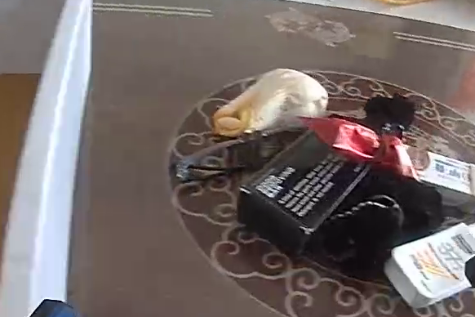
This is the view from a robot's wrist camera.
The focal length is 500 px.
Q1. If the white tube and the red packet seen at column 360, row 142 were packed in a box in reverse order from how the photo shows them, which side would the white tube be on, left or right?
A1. left

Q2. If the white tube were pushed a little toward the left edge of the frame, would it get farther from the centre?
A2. no

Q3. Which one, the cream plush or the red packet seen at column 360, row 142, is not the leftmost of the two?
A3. the red packet

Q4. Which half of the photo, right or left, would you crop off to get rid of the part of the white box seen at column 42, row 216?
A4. left

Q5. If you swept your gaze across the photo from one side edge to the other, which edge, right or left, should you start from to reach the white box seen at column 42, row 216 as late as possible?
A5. right

